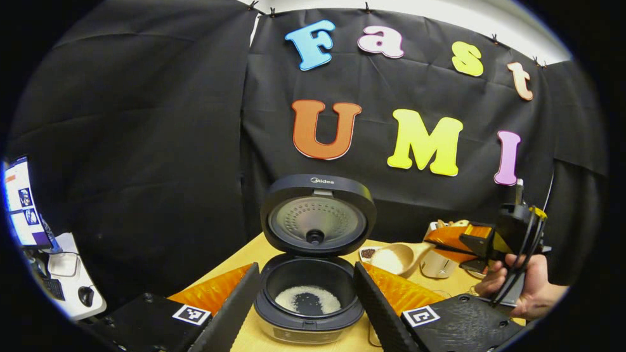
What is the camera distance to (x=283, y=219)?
0.399 metres

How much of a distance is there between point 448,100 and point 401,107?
9.28 inches

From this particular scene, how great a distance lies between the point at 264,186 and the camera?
1.011 meters

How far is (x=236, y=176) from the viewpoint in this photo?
988 mm

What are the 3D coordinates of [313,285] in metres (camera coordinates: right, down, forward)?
(0.001, 0.321, 0.452)

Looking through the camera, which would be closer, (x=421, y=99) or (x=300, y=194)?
(x=300, y=194)

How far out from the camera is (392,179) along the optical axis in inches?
33.06

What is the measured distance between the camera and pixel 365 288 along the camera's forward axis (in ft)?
0.371

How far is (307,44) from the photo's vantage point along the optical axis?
821mm

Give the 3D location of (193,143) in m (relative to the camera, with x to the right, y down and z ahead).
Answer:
(-0.517, -0.164, 0.754)

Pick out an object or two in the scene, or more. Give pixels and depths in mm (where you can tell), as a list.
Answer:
- monitor (24, 203)
- spoon (393, 257)
- pot (309, 299): 403 mm
- rice cooker (309, 324): 251 mm

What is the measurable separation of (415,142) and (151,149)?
3.592 feet

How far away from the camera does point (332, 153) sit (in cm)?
89.5

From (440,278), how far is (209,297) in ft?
2.391

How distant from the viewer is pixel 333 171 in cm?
90.3

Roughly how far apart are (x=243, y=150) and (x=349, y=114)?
55.8 cm

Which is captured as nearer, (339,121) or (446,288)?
(446,288)
